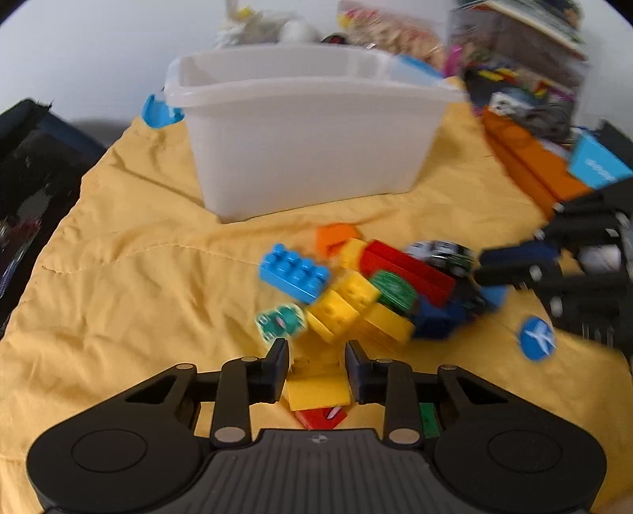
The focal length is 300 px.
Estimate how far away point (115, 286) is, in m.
0.198
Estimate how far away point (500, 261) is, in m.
0.158
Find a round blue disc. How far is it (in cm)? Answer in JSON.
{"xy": [535, 342], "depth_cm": 19.0}
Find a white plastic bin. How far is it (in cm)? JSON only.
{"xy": [308, 131], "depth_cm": 20.8}
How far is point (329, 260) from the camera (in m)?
0.236
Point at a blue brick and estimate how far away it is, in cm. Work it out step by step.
Position in the image: (295, 273)
Opposite edges: (264, 257), (322, 290)
Size in the image = sqrt((322 - 264)**2 + (290 - 257)**2) = 67 px
Real size ~ 4.7 cm
Distance from the camera = focal length * real size / size in the image = 300 * 4.7 / 67 = 21.0 cm
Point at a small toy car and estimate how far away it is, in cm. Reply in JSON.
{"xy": [439, 253], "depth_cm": 22.6}
